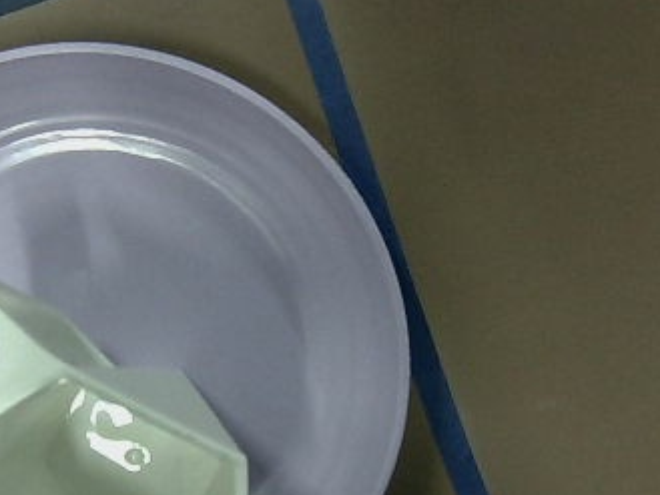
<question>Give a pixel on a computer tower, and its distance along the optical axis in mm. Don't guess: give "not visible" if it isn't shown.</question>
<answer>not visible</answer>
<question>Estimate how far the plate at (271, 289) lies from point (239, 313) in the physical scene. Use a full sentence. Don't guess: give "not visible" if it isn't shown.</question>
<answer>Between point (239, 313) and the plate at (271, 289), the distance is 13 mm.</answer>
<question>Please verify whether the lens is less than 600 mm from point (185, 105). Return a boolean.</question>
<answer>True</answer>
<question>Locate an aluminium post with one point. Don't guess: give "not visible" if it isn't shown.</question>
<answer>not visible</answer>
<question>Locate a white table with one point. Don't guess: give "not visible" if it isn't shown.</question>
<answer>not visible</answer>
